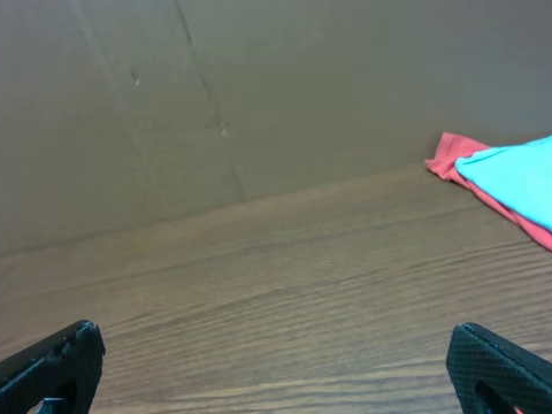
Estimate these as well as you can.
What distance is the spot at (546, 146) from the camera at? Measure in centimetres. 49.3
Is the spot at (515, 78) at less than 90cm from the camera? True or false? True.
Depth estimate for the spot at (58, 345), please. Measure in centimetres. 7.7
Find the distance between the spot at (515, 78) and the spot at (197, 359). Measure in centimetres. 58.3
